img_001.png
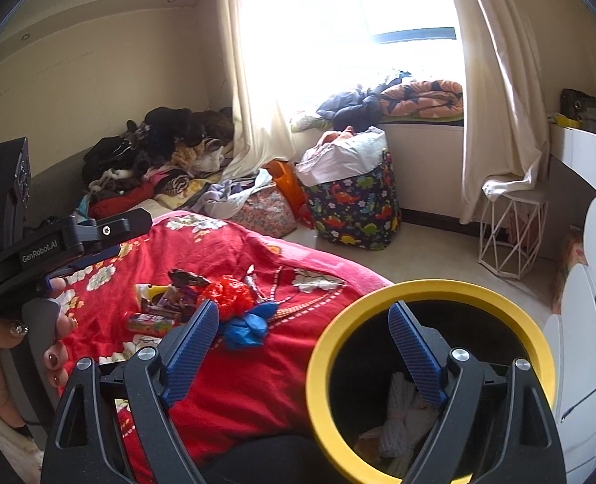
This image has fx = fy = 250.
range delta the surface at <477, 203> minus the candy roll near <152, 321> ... 70.7 cm
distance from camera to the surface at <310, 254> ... 45.9 cm
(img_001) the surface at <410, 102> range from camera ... 112.6 cm
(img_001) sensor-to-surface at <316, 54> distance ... 188.8 cm
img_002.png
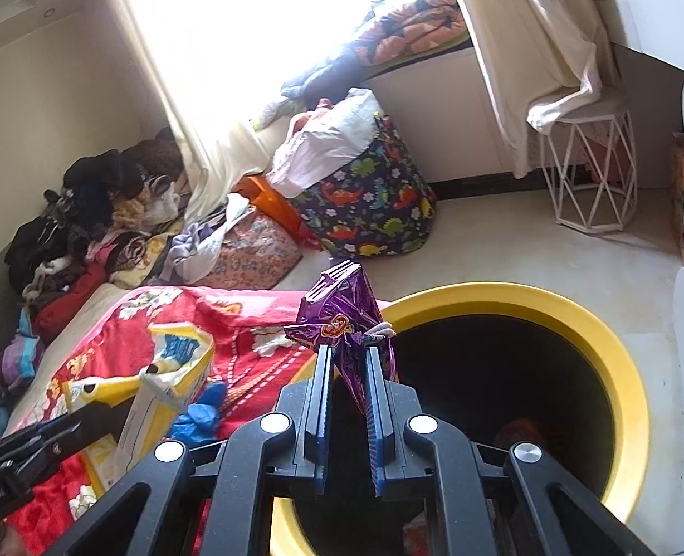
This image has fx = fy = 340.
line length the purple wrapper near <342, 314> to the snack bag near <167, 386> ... 9.4 cm
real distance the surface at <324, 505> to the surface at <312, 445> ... 21.1 cm
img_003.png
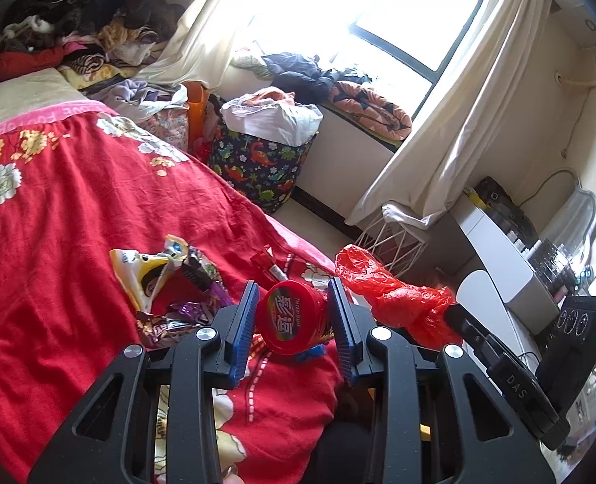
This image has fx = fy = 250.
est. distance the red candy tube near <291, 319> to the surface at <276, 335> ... 1.2 cm
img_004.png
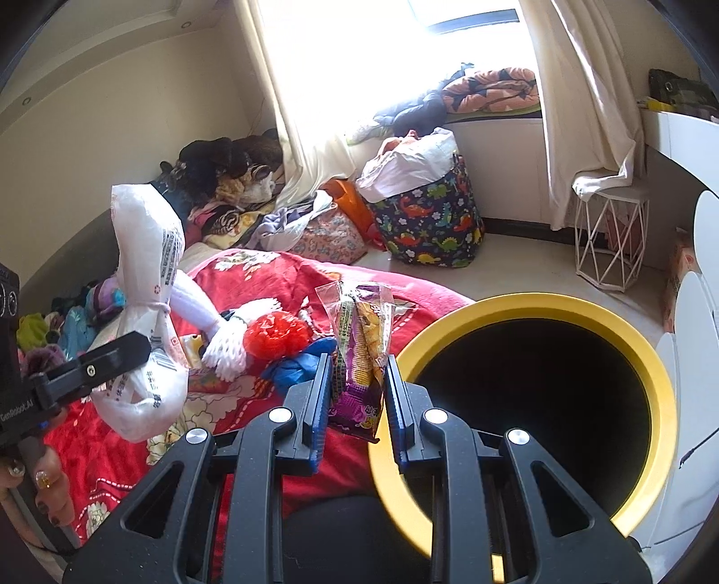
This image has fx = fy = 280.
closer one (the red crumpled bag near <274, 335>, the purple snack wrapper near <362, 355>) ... the purple snack wrapper
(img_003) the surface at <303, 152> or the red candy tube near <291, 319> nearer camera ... the red candy tube near <291, 319>
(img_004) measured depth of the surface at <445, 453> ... 6.3 cm
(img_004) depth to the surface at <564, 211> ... 90.5 cm
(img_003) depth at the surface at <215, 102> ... 138.4 cm
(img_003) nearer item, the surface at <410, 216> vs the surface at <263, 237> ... the surface at <263, 237>
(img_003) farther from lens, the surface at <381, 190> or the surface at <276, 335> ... the surface at <381, 190>
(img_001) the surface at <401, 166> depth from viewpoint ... 134.5 cm
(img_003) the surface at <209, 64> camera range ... 125.8 cm
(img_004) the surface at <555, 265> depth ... 103.5 cm
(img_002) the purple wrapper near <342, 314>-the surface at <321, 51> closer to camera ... the purple wrapper near <342, 314>
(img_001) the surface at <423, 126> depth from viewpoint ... 114.4 cm
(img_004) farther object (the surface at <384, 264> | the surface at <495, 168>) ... the surface at <384, 264>
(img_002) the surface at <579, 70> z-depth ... 67.5 cm
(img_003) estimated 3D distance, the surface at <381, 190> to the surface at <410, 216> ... 23.6 cm
